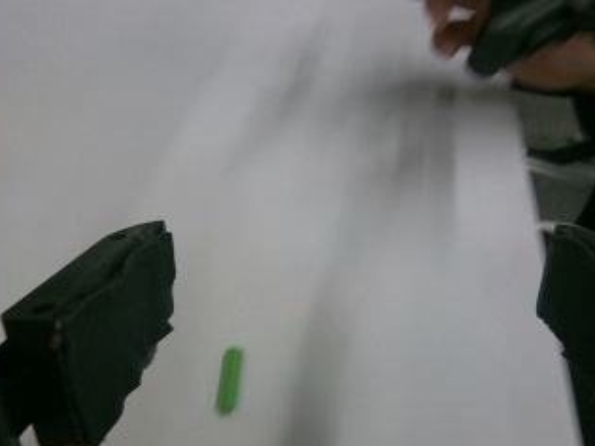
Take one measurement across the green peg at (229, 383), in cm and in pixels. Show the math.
Actual size ≈ 2.7 cm
Edge pixels: (224, 415), (236, 346)
Size in pixels = √((236 − 224)² + (415 − 346)²) = 70 px
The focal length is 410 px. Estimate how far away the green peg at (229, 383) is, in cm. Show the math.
Depth = focal length × actual size / size in pixels = 410 × 2.7 / 70 = 15.8 cm
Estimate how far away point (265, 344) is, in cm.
18.1
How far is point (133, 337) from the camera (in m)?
0.078
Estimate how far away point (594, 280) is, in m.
0.076
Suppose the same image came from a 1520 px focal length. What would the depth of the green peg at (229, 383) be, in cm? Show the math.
Depth = focal length × actual size / size in pixels = 1520 × 2.7 / 70 = 58.6 cm
